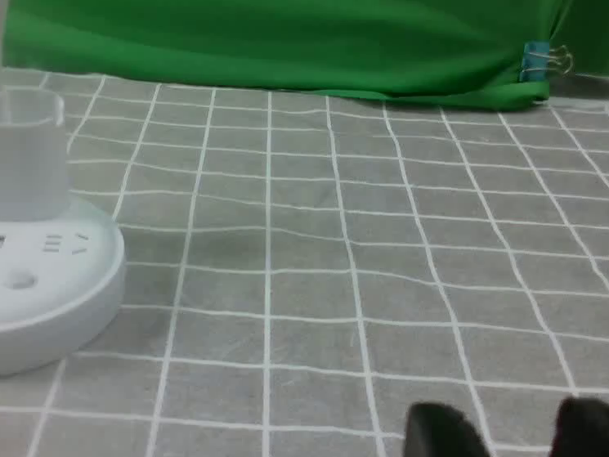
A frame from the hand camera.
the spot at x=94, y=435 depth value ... 303 mm.
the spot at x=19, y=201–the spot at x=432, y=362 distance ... 226 mm.
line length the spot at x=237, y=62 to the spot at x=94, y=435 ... 436 mm.
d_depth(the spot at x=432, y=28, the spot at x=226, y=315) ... 283 mm.
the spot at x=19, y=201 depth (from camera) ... 373 mm.
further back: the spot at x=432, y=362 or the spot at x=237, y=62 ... The spot at x=237, y=62.
